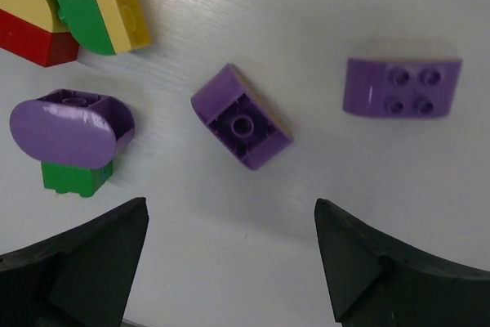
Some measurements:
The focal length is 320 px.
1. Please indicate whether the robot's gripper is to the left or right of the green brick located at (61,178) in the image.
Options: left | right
right
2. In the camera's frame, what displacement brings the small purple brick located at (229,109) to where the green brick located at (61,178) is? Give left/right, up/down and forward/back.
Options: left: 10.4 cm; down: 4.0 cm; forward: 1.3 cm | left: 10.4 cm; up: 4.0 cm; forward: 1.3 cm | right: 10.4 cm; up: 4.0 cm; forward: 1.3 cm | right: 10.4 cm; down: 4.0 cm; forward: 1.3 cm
left: 10.4 cm; down: 4.0 cm; forward: 1.3 cm
